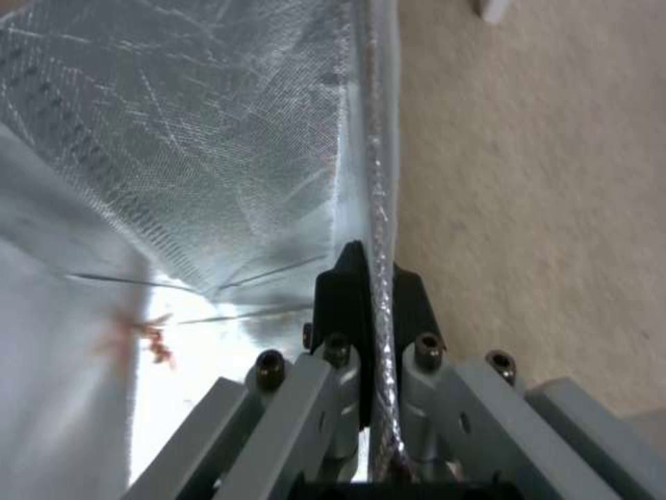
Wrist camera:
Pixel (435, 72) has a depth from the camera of 492 millimetres.
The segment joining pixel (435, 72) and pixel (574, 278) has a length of 279 millimetres.
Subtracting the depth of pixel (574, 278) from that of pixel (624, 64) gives 141 millimetres.
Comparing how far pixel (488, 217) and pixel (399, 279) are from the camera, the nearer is pixel (399, 279).
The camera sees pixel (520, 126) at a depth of 467 millimetres.
